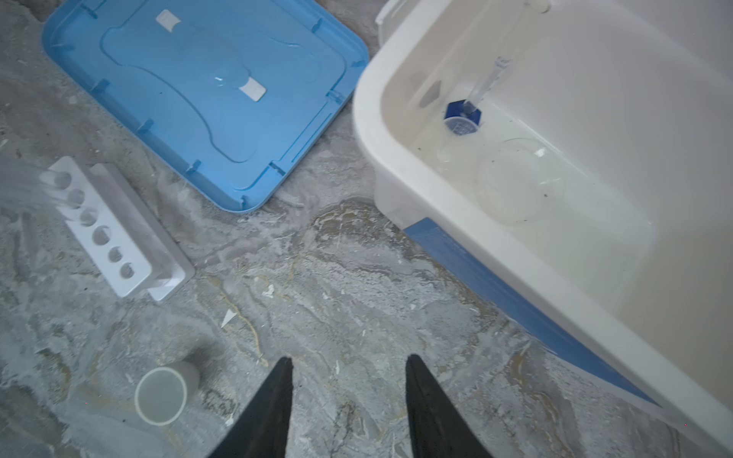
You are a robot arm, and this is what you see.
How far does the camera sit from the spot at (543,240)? 28.4 centimeters
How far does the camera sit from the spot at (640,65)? 20.1 centimeters
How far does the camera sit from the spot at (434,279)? 27.9 centimeters
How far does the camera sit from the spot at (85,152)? 29.4 centimeters
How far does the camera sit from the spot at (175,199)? 28.8 centimeters
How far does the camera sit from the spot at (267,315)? 27.1 centimeters
